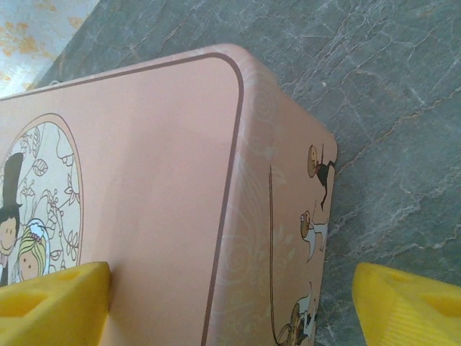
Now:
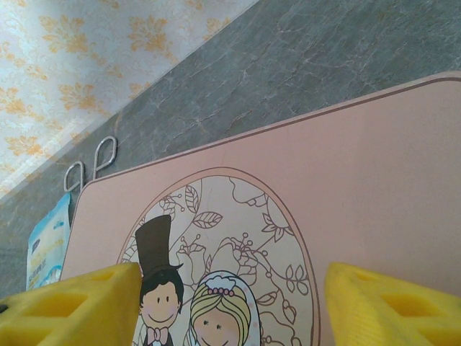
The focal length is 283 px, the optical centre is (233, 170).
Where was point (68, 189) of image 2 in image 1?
hidden
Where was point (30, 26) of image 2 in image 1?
out of view
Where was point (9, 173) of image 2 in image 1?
out of view
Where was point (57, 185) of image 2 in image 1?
hidden
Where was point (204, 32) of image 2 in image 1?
out of view
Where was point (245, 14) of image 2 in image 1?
out of view
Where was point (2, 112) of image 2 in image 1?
out of view
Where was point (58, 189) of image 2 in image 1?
hidden
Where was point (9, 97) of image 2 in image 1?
out of view
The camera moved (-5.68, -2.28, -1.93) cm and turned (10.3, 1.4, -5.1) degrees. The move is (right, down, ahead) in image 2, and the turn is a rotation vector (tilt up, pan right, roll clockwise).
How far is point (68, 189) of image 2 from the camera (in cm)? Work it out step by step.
Same point in image 1: hidden, so can't triangulate
Depth by eye ≈ 40.1 cm
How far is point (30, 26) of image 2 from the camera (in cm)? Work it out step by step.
Same point in image 1: out of view, so can't triangulate
Depth by eye ≈ 31.6 cm
